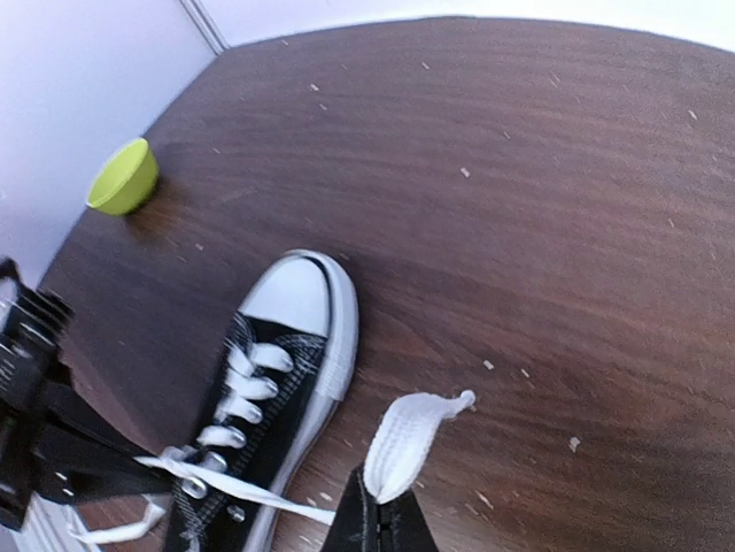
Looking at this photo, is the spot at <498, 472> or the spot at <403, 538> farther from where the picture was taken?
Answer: spot at <498, 472>
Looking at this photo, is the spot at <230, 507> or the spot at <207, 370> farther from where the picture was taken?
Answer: spot at <207, 370>
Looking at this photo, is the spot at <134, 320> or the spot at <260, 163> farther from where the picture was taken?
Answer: spot at <260, 163>
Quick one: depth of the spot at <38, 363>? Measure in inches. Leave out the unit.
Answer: 4
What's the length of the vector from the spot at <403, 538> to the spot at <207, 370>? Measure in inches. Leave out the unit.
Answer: 10
